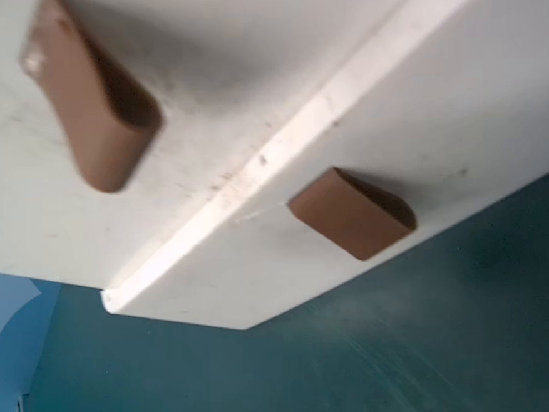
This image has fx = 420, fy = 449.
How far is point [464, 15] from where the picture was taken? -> 9 centimeters.
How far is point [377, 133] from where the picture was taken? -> 11 centimeters.
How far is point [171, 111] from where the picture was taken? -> 11 centimeters.
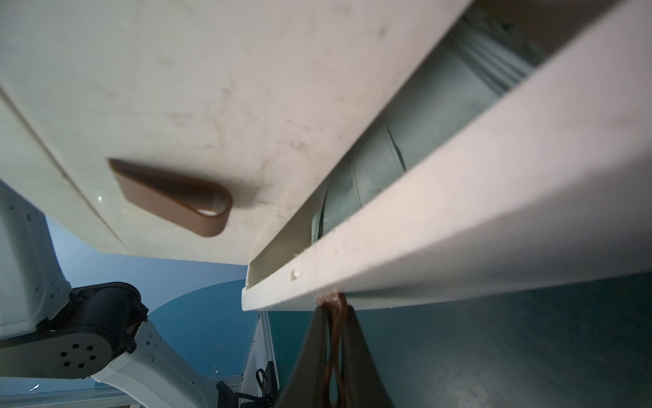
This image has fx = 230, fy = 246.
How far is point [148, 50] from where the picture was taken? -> 4 centimeters.
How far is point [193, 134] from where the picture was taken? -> 6 centimeters.
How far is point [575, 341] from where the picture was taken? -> 12 centimeters.
